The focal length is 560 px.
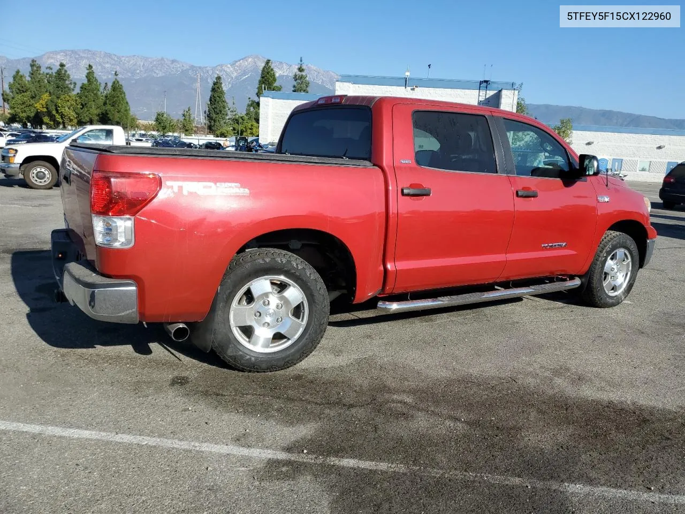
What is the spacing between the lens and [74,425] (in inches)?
122

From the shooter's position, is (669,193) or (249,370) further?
(669,193)

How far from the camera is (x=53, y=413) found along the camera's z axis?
3213 millimetres

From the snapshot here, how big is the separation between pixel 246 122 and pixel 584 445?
73.7 meters

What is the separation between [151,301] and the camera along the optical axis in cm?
341

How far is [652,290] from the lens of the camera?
697cm

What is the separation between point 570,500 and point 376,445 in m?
0.99

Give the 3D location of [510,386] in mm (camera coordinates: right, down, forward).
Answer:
(1184, 909, 3924)

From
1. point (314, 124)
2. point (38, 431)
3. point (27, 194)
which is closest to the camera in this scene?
point (38, 431)

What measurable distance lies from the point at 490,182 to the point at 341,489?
9.72ft

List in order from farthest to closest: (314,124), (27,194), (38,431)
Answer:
1. (27,194)
2. (314,124)
3. (38,431)

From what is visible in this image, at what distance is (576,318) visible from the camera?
5629 mm

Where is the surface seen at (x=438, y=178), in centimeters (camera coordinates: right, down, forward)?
(75, -62, 439)

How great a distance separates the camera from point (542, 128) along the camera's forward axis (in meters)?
5.34

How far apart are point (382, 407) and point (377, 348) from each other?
41.2 inches

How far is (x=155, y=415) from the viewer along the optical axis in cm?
326

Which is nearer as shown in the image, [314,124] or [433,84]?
[314,124]

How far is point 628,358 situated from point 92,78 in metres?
71.1

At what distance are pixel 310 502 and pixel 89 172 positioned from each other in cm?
227

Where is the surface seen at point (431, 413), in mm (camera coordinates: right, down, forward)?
(551, 968, 3451)

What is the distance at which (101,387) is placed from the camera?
3.58 m

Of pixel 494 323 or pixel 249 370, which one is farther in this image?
pixel 494 323

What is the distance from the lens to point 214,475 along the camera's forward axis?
272 centimetres
